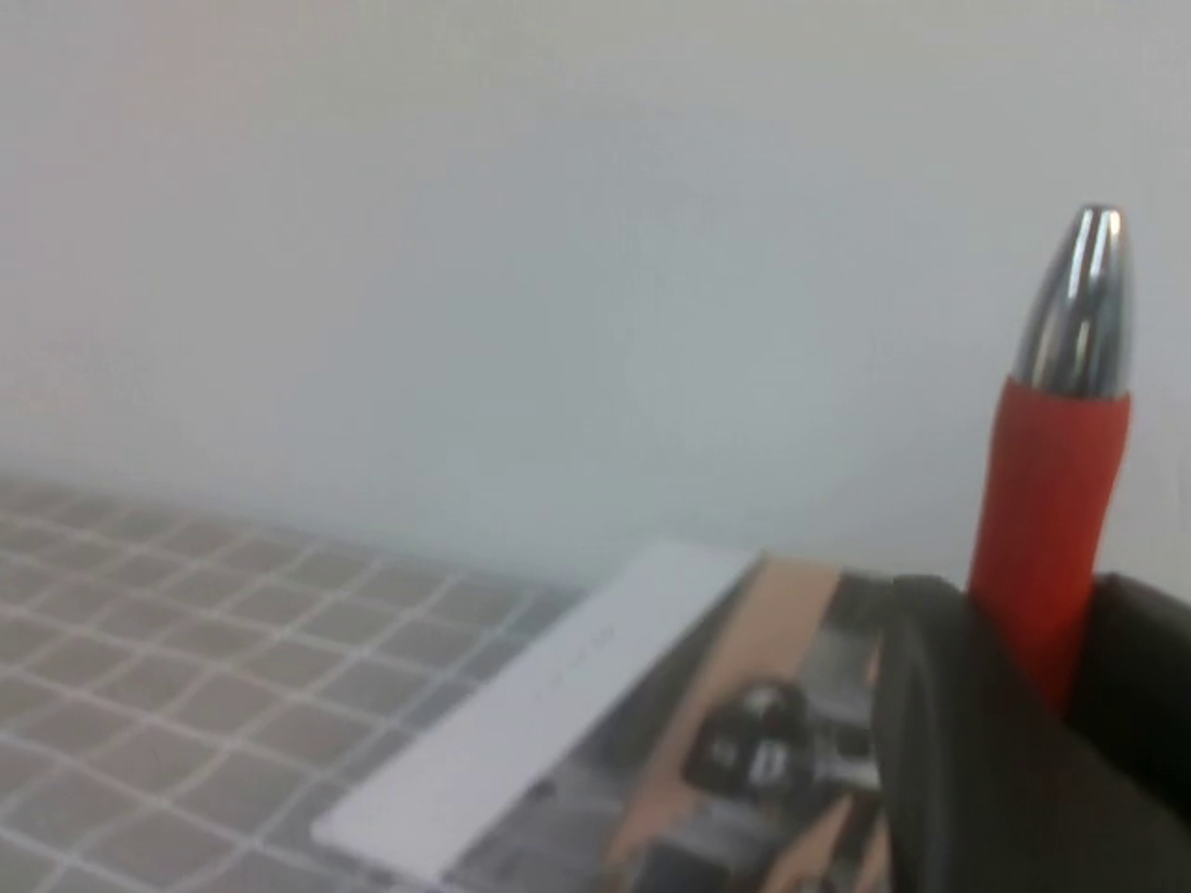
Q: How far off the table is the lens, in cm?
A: 27.0
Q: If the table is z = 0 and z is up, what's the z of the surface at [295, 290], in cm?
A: 15.8
